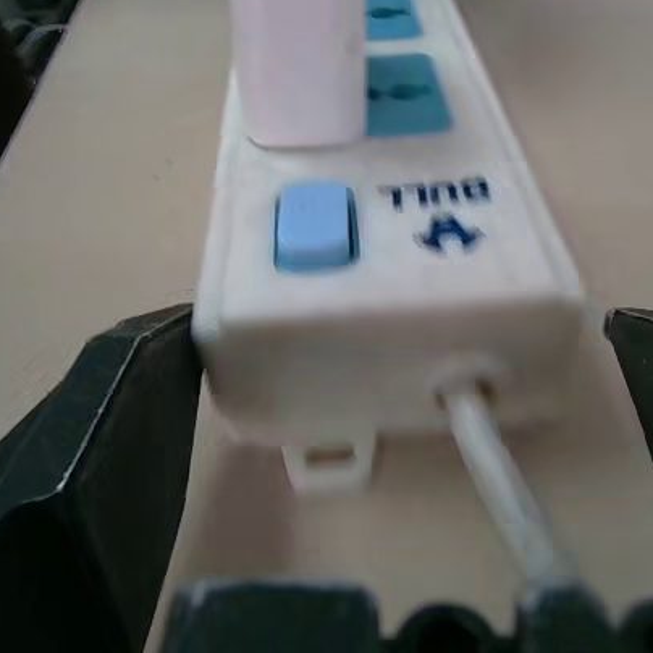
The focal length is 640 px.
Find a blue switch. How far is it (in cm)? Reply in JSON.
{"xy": [311, 225], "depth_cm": 9.5}
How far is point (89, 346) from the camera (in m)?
0.076
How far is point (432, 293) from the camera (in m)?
0.089
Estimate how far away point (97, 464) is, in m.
0.062
